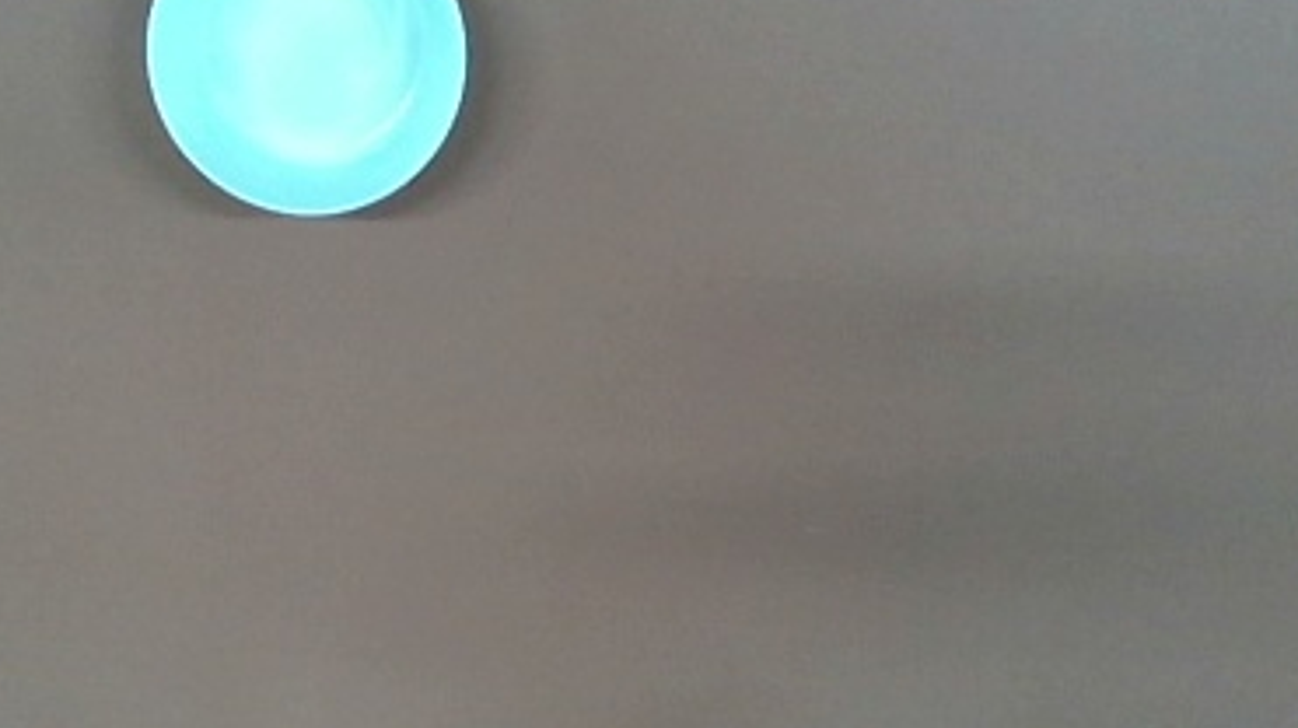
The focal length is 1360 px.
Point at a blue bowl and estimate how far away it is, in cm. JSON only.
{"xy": [309, 54], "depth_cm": 55.3}
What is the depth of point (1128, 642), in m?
0.653
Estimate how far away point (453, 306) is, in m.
0.590
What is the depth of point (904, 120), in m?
0.570
